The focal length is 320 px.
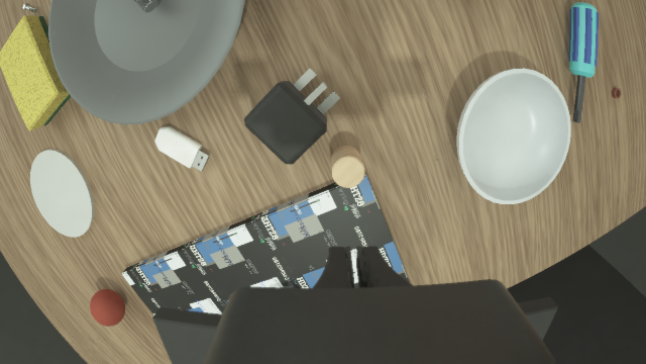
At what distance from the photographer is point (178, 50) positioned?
201 mm

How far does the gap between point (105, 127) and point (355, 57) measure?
0.674ft

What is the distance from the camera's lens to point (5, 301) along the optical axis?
4.519 ft

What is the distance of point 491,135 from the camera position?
22.0cm

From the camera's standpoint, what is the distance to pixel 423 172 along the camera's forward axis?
0.772 feet

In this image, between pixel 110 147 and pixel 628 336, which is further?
pixel 628 336

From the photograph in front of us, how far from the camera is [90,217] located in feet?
0.817

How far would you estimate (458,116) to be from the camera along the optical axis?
220 millimetres

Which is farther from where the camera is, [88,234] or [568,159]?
[88,234]

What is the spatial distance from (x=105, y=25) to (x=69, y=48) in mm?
36

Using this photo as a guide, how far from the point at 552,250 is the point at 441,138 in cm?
17.6

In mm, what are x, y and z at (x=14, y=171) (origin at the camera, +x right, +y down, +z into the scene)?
(-336, -12, 238)

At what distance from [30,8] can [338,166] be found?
1.032 feet

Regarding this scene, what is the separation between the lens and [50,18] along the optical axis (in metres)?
0.168

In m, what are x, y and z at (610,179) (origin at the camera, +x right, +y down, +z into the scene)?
(0.287, -0.003, 0.234)

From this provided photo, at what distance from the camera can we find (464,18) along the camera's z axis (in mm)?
194
